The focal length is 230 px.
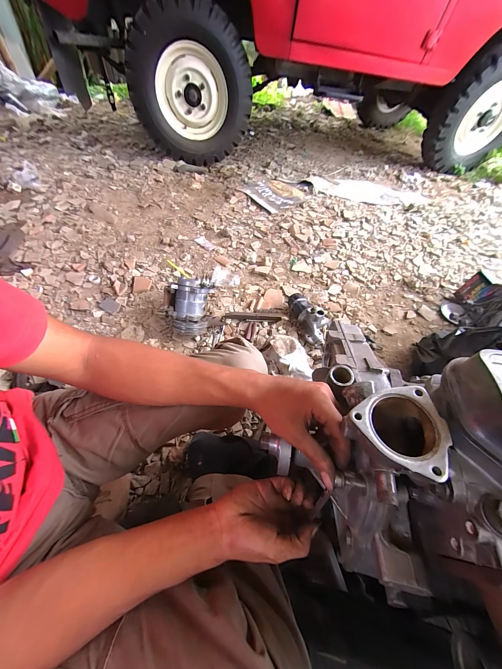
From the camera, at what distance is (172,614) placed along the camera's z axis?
250 mm

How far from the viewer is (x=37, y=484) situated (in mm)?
302

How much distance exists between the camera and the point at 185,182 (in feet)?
5.311

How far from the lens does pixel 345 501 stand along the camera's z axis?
0.903 feet

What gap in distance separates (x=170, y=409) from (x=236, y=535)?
16.6 cm

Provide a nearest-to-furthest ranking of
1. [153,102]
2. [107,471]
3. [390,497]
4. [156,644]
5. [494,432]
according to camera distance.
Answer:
[494,432] < [390,497] < [156,644] < [107,471] < [153,102]

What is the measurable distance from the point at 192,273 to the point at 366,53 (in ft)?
5.975

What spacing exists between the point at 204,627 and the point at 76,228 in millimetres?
1578

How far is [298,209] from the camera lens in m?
1.517

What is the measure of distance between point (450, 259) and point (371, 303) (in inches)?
26.11

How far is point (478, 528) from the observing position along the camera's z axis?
18.1 cm

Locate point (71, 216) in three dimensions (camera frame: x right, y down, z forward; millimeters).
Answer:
(-987, -651, 1291)

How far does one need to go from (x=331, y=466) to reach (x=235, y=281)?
3.133 feet

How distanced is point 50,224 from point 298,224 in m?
1.367

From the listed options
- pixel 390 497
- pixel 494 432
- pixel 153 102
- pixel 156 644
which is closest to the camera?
pixel 494 432

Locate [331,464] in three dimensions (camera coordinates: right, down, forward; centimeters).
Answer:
(8.2, 13.3, 24.0)

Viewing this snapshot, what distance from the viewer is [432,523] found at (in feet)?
0.772

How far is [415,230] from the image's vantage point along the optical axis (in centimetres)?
148.5

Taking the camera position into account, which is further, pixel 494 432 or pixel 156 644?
pixel 156 644

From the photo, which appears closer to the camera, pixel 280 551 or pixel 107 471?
pixel 280 551

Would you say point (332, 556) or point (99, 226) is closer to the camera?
point (332, 556)

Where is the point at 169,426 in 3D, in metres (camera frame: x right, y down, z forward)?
(-0.121, 0.137, 0.348)

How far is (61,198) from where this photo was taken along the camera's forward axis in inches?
54.45
